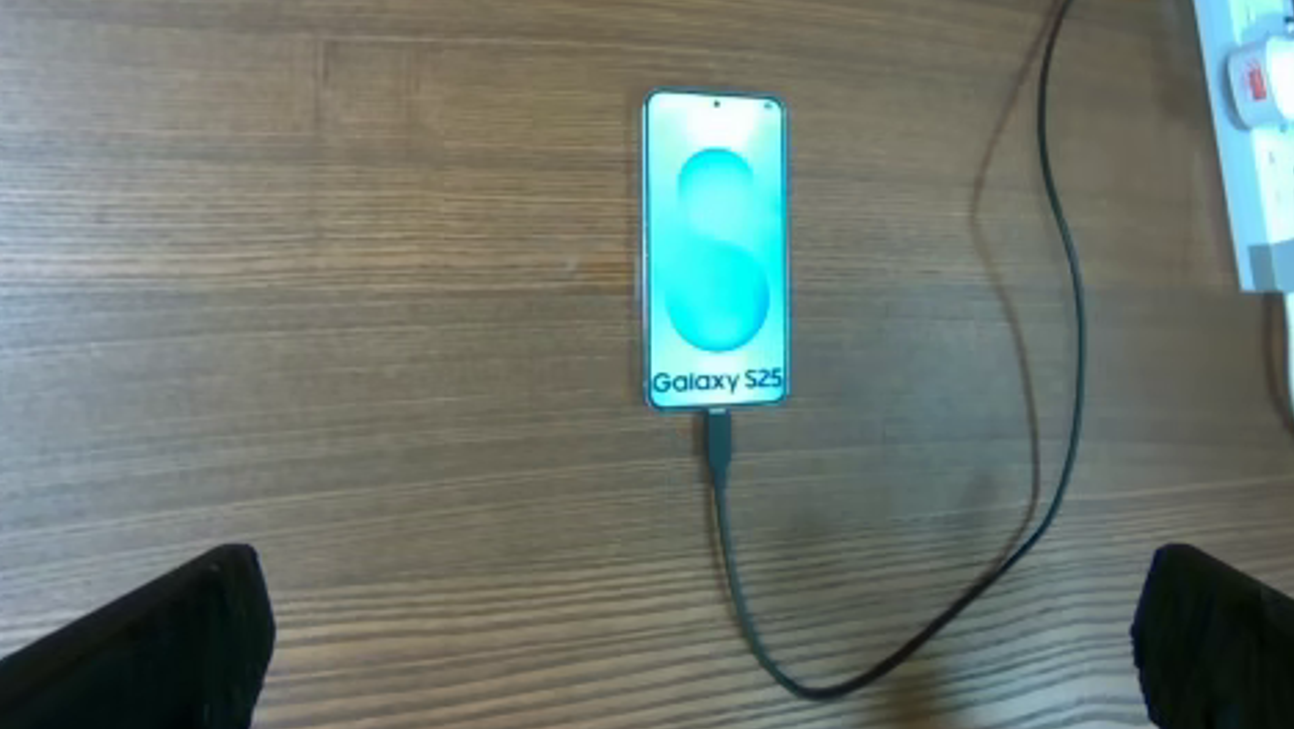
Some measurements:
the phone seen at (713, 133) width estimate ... 2.8 inches
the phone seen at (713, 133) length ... 5.7 inches
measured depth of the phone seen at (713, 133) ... 16.5 inches
